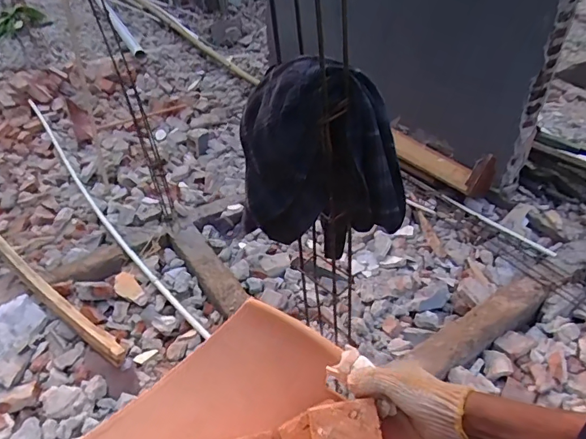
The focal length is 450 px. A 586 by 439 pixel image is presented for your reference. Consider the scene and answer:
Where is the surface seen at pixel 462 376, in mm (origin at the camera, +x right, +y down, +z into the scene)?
(559, 516, 1468)

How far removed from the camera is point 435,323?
169.1cm

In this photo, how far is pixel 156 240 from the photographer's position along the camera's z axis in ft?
6.49

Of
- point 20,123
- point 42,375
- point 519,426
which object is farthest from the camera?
point 20,123

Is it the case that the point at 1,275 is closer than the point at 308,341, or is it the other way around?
the point at 308,341

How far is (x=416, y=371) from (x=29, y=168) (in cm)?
241.5

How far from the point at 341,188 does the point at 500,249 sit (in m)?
1.39

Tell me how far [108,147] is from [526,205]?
6.774 ft

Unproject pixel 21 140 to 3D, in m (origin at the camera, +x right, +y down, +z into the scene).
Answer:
(-1.460, -0.429, 2.478)

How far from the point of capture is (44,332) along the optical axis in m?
1.63

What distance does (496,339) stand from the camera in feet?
5.14

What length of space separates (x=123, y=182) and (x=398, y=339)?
1525 mm

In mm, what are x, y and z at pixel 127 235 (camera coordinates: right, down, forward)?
(-720, 68, 1992)

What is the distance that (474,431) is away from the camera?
45.5 cm

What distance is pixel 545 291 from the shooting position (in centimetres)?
162.7

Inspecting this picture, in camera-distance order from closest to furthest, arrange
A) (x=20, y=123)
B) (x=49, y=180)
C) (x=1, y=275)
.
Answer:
(x=1, y=275) → (x=49, y=180) → (x=20, y=123)

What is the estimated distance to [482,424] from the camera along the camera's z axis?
17.71 inches

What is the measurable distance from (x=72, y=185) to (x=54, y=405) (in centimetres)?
113.8

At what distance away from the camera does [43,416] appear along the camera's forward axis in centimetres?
145.1

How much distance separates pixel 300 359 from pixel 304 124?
0.32 m

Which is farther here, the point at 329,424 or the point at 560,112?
the point at 560,112

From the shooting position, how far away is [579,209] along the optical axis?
1859 mm
